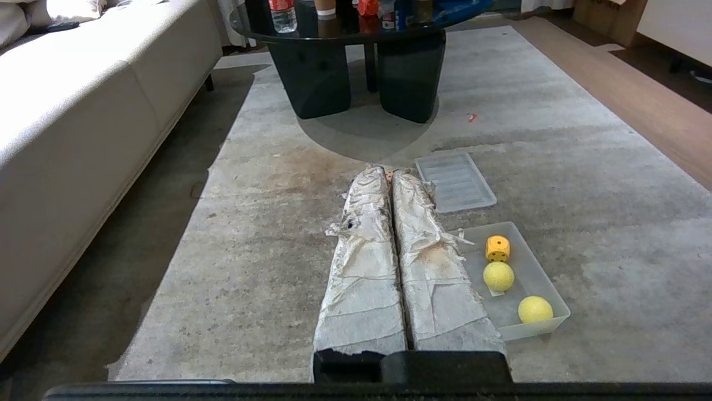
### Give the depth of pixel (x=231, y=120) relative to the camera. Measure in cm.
160.0 cm

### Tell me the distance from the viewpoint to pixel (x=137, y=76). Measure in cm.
109.8 cm

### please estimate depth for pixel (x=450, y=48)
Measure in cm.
203.6 cm

